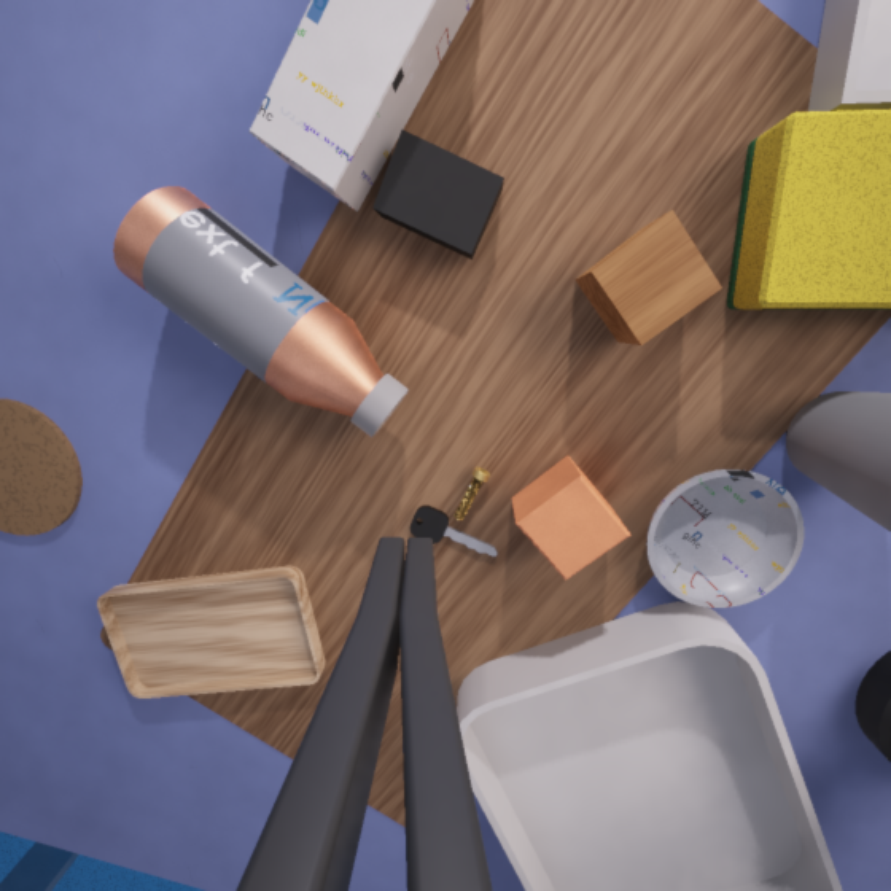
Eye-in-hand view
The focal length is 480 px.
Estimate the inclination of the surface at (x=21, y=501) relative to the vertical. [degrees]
90

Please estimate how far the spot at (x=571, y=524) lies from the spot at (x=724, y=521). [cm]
9.5

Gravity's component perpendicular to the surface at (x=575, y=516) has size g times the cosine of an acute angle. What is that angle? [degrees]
0

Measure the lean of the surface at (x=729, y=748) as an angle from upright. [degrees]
90

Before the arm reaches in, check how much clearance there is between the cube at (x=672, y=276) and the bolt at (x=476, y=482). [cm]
9.5

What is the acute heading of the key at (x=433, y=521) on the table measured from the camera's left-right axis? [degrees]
24

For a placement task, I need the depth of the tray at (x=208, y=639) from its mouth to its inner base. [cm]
0.8

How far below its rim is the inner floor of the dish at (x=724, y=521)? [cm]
1.2

